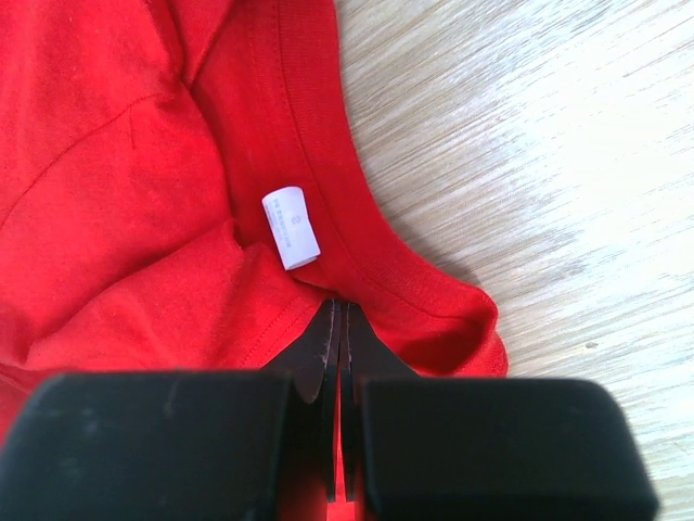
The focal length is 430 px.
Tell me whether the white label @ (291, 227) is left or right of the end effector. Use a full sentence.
In the photo, the white label @ (291, 227) is found to the left of the gripper.
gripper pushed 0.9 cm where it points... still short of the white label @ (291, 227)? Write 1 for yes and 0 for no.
1
